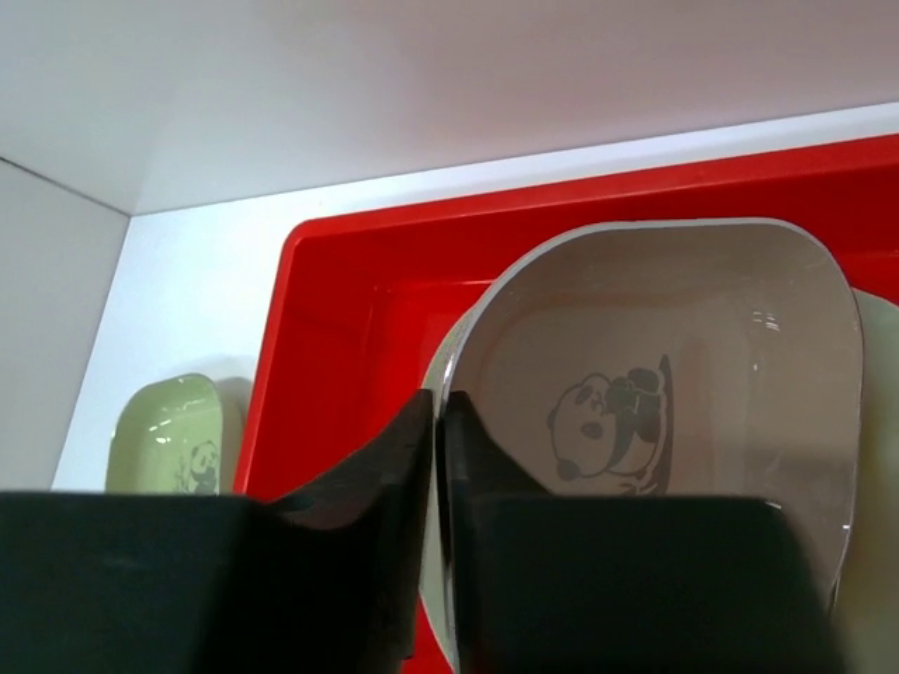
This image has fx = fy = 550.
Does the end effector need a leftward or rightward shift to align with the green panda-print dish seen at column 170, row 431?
left

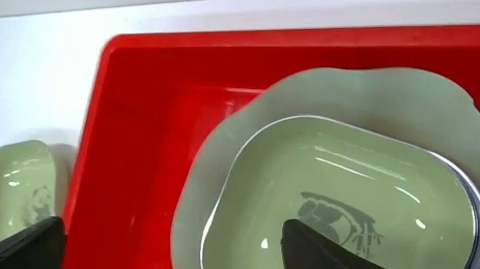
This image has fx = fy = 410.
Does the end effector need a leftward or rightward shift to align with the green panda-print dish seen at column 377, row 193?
right

